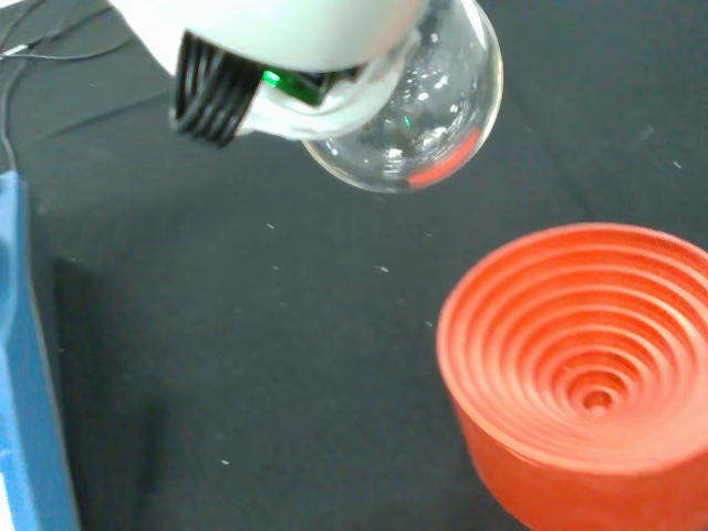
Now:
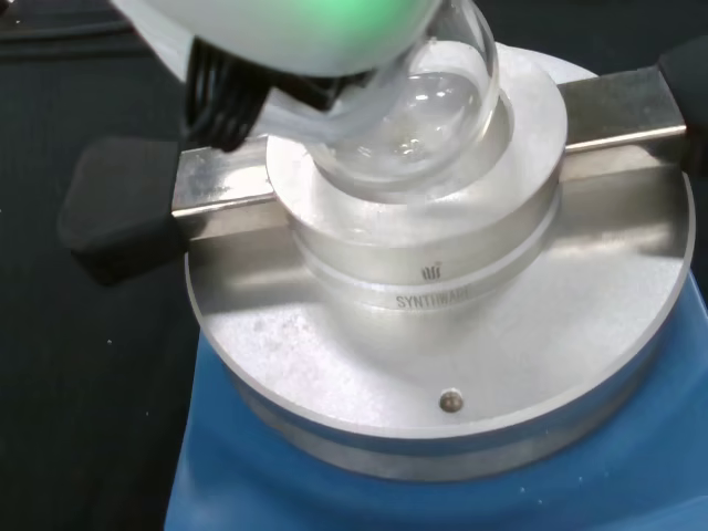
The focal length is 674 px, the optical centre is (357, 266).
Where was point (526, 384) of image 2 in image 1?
out of view
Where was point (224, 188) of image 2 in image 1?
out of view
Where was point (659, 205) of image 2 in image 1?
out of view
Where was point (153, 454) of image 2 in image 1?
out of view
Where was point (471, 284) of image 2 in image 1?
out of view
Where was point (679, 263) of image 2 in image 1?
out of view
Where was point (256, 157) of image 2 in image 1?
out of view
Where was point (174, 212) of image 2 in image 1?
out of view
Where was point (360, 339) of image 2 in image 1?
out of view
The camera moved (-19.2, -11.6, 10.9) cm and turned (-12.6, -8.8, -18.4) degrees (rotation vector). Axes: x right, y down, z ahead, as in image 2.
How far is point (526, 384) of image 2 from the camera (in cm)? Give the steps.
In image 1: out of view, so can't triangulate
Estimated depth ≈ 15.9 cm
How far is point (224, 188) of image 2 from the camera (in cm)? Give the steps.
In image 1: out of view, so can't triangulate
Estimated depth ≈ 18.4 cm
